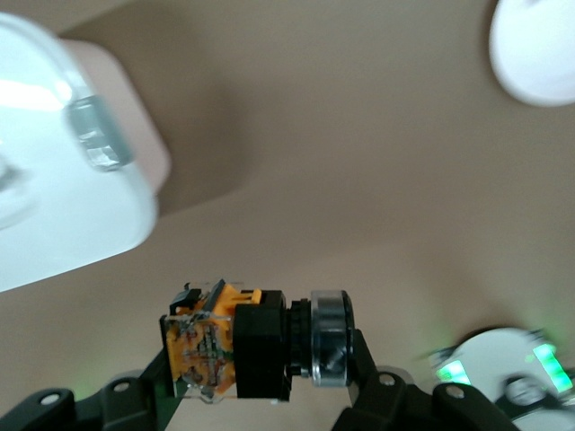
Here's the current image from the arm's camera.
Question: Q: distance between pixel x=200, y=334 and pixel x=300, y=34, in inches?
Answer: 15

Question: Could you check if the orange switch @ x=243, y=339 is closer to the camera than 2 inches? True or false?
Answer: False.

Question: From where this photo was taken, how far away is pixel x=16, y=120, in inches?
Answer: 12

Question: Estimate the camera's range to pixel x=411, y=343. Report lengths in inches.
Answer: 25

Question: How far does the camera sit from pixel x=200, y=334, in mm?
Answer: 122

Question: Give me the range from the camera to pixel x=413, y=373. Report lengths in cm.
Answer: 68

